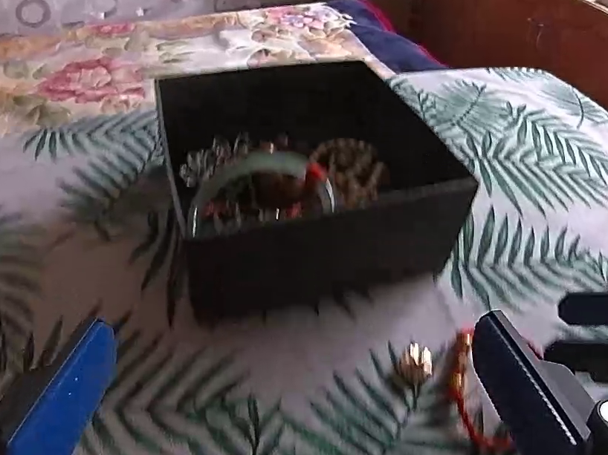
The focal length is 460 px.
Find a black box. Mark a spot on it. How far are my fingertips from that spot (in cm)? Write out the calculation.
Where the fingertips would meet: pixel (294, 311), depth ≈ 13.1 cm
Black box: pixel (293, 261), depth ≈ 17.8 cm
Ahead = object depth - fingertip depth = 17.8 - 13.1 = 4.7 cm
Right of the fingertips ≈ 0.0 cm
Down from the fingertips ≈ -0.8 cm
Total distance = sqrt(ahead^2 + right^2 + down^2) = sqrt(4.7^2 + 0.0^2 + (-0.8)^2) = 4.8 cm
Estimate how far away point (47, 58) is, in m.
1.07
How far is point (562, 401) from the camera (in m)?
0.07
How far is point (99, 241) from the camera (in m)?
0.22
